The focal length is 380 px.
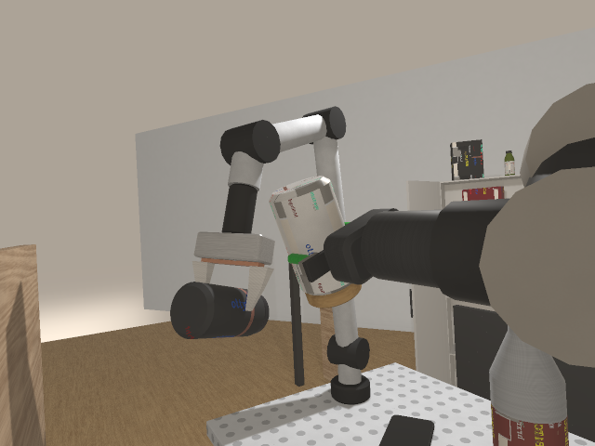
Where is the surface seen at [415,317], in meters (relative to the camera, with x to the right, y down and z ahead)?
(0.605, 0.485, 1.941)

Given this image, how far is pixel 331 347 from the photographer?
0.81 m

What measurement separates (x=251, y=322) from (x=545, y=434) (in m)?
0.37

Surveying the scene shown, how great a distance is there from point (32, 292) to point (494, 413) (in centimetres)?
63.3

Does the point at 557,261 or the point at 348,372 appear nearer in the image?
the point at 557,261

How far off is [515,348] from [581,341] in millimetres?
293

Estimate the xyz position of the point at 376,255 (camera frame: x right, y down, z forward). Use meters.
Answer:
(0.062, 0.025, 0.297)

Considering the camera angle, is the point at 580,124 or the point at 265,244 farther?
the point at 265,244

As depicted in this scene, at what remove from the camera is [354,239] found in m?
0.31

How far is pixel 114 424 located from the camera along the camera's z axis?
2.17 metres

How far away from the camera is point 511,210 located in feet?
0.61

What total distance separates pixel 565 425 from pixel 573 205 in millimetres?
367

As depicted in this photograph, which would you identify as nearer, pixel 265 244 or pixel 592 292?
pixel 592 292

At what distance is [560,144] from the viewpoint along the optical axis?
0.26 meters

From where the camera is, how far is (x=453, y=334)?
2254 millimetres

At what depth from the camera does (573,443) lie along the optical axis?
1.997 feet

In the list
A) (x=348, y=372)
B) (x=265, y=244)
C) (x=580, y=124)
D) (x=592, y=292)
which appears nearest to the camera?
(x=592, y=292)

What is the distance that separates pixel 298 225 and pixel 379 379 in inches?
26.41

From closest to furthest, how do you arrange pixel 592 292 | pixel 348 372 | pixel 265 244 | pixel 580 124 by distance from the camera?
pixel 592 292 < pixel 580 124 < pixel 265 244 < pixel 348 372

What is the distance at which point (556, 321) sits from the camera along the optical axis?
0.583 ft

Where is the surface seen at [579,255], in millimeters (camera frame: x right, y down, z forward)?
(129, 15, 173)

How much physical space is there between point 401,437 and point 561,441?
11.26 inches

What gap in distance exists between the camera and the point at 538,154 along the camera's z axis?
10.35 inches
